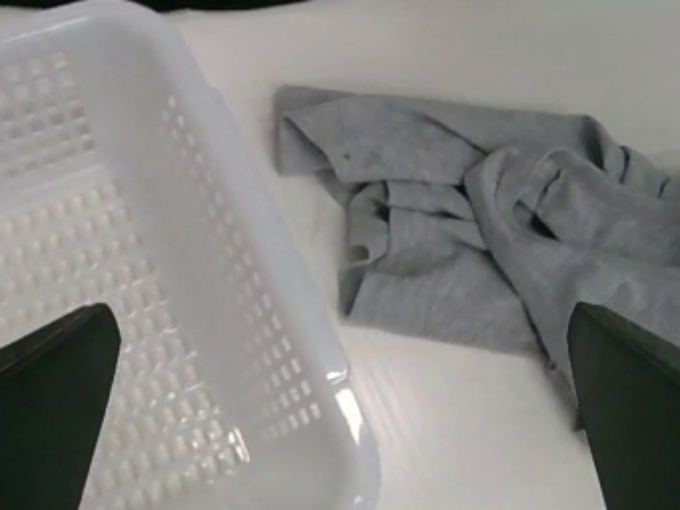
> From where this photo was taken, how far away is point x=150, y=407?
approx. 0.406 m
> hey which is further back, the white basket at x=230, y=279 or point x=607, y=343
the white basket at x=230, y=279
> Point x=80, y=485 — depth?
approx. 0.135 m
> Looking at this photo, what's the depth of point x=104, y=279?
approx. 0.420 m
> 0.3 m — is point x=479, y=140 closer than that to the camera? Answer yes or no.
no
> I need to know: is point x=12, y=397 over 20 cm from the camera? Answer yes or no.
no
